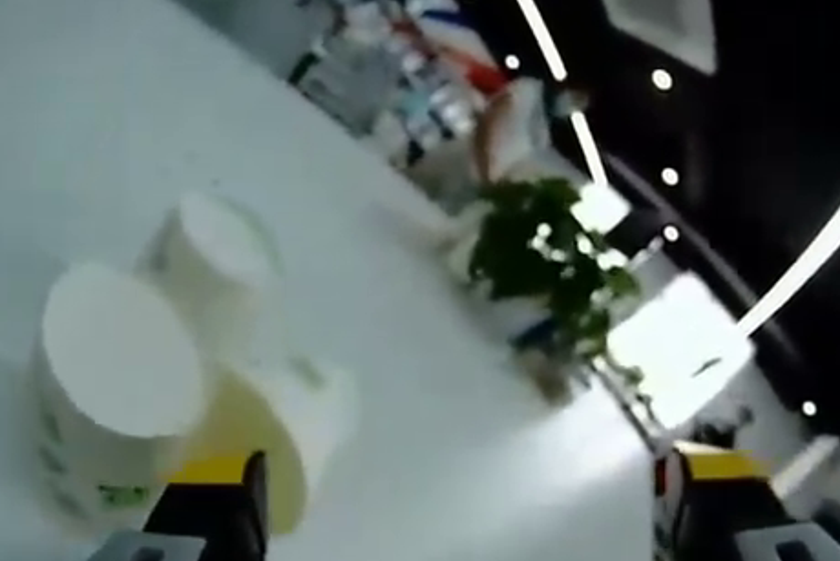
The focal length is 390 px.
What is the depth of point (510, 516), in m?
0.31
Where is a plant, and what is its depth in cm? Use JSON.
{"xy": [535, 251], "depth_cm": 65.8}
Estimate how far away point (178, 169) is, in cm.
25.2
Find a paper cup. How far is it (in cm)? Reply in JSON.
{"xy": [150, 386], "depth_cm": 7.3}
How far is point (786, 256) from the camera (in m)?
2.79
